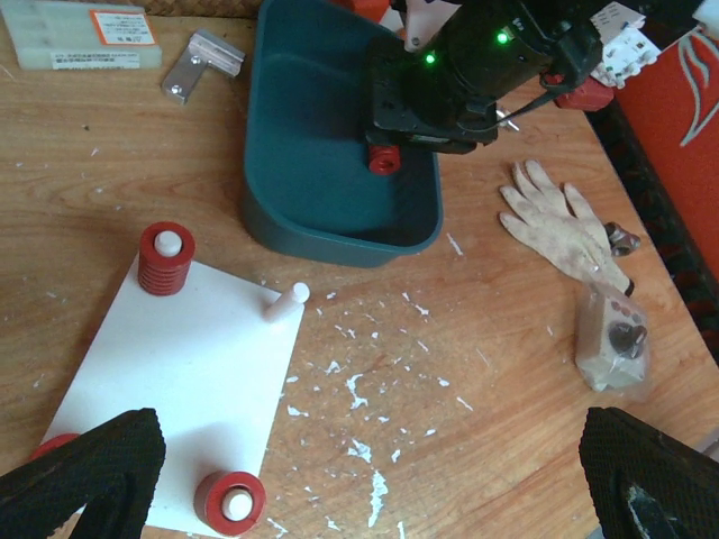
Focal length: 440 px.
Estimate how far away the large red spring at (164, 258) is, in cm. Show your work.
Physical span ≈ 2.7 cm
Edge pixels: (140, 257), (191, 260)
Span in the image = sqrt((191 - 140)^2 + (260 - 257)^2) = 51 px
Depth = focal length * physical span / span in the image = 440 * 2.7 / 51 = 23.3 cm
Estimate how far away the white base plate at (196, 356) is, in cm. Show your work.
Physical span ≈ 12.0 cm
Edge pixels: (91, 347), (267, 436)
Span in the image = sqrt((267 - 91)^2 + (436 - 347)^2) = 197 px
Depth = focal length * physical span / span in the image = 440 * 12.0 / 197 = 26.8 cm
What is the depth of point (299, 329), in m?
0.338
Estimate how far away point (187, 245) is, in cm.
25.4
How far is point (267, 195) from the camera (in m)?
0.365
